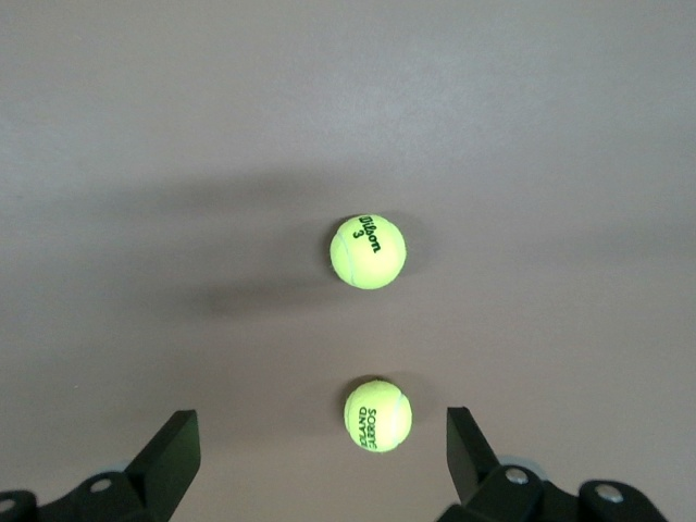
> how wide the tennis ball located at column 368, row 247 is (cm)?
6.4
